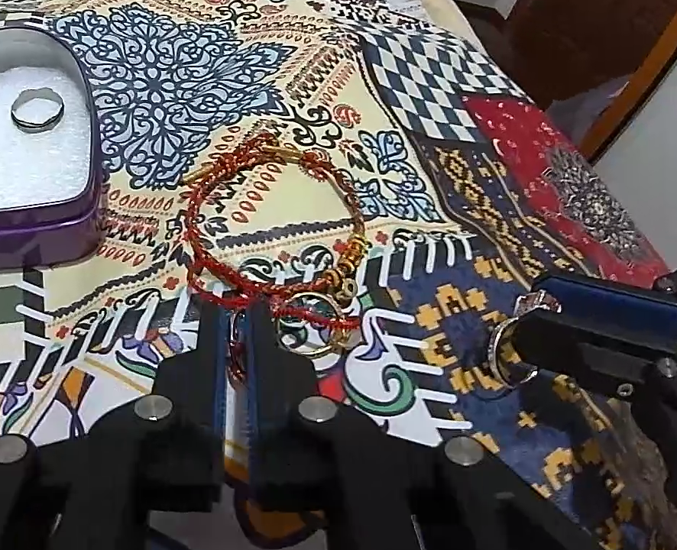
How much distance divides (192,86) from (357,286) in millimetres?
131

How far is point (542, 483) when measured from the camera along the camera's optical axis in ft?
0.411

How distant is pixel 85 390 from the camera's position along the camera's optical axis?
4.31 inches

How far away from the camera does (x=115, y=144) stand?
0.578 ft

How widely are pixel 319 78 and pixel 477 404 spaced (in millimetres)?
151

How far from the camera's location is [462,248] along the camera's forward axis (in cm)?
17.9

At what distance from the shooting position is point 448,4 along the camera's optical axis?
52.0cm

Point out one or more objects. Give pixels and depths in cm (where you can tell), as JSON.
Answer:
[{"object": "patchwork cloth", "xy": [429, 88], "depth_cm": 27.4}, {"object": "silver ring", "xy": [37, 109]}]

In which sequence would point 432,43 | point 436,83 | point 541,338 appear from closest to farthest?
point 541,338 < point 436,83 < point 432,43

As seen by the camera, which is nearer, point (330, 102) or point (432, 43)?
point (330, 102)

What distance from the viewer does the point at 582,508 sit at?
0.120m

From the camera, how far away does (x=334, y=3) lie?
33.1cm

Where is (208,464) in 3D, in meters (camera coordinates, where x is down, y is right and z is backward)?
(0.033, -0.020, -0.074)

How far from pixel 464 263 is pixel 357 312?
52mm

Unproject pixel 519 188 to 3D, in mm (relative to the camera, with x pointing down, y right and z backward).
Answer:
(-48, 113, -270)

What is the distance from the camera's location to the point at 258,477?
74 millimetres

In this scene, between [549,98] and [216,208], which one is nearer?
[216,208]

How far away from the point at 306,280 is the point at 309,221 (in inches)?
0.84
